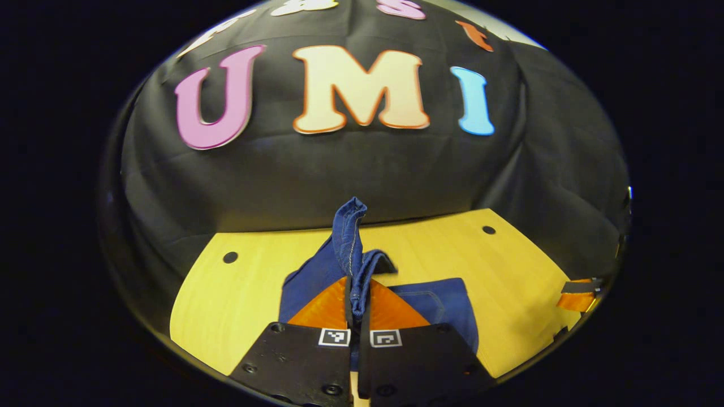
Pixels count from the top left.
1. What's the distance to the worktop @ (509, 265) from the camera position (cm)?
approximately 35.0 cm
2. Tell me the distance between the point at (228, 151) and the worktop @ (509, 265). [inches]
approximately 32.5 in
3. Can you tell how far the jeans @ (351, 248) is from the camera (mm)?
approximately 160 mm
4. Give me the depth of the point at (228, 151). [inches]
approximately 13.8 in
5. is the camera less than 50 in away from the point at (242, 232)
yes
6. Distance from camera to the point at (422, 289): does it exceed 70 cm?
no
